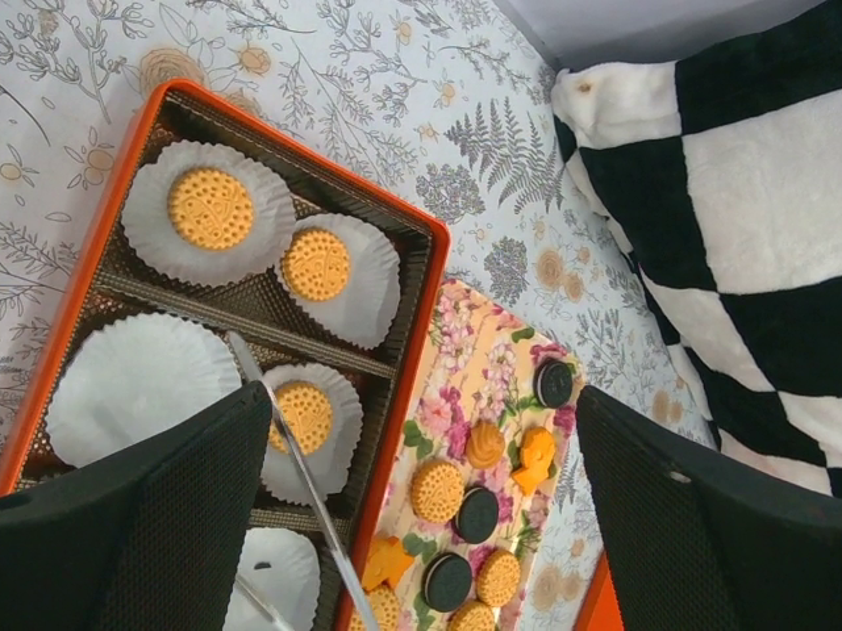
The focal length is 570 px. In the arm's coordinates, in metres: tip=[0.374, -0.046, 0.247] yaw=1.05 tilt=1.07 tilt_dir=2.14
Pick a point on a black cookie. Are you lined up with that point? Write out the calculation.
Black cookie: at (447, 577)
Where the gripper would land if lowered straight down: (174, 357)
Gap right in the image ≈ 0.208 m
Gap up in the image ≈ -0.182 m
Image right, in the arm's axes = (cos(yaw), sin(yaw)) = (cos(1.05), sin(1.05)) = (0.498, 0.867)
Image up, in the arm's axes = (-sin(yaw), cos(yaw)) = (-0.867, 0.498)
Move = gap right * image right + gap up * image up = 0.208 * (0.498, 0.867) + (-0.182) * (-0.867, 0.498) = (0.261, 0.090) m
New position = tip + move = (0.374, -0.046) + (0.261, 0.090) = (0.635, 0.044) m
Distance to move = sqrt(0.261^2 + 0.090^2) = 0.276 m
Lined up (within 0.02 m)? 0.276 >= 0.02, so no
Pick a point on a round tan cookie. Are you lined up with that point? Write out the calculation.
Round tan cookie: at (211, 203)
Where the gripper would land if lowered straight down: (174, 357)
Gap right in the image ≈ 0.017 m
Gap up in the image ≈ 0.091 m
Image right, in the arm's axes = (cos(yaw), sin(yaw)) = (cos(1.05), sin(1.05)) = (0.498, 0.867)
Image up, in the arm's axes = (-sin(yaw), cos(yaw)) = (-0.867, 0.498)
Move = gap right * image right + gap up * image up = 0.017 * (0.498, 0.867) + 0.091 * (-0.867, 0.498) = (-0.070, 0.060) m
New position = tip + move = (0.374, -0.046) + (-0.070, 0.060) = (0.304, 0.014) m
Distance to move = sqrt((-0.070)^2 + 0.060^2) = 0.092 m
Lined up (within 0.02 m)? 0.092 >= 0.02, so no
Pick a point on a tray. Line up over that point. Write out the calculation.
Tray: at (157, 295)
Where the gripper would land if lowered straight down: (174, 357)
Gap right in the image ≈ -0.020 m
Gap up in the image ≈ 0.032 m
Image right, in the arm's axes = (cos(yaw), sin(yaw)) = (cos(1.05), sin(1.05)) = (0.498, 0.867)
Image up, in the arm's axes = (-sin(yaw), cos(yaw)) = (-0.867, 0.498)
Move = gap right * image right + gap up * image up = -0.020 * (0.498, 0.867) + 0.032 * (-0.867, 0.498) = (-0.038, -0.001) m
New position = tip + move = (0.374, -0.046) + (-0.038, -0.001) = (0.336, -0.047) m
Distance to move = sqrt((-0.038)^2 + (-0.001)^2) = 0.038 m
Lined up already (within 0.02 m)? 0.038 >= 0.02, so no
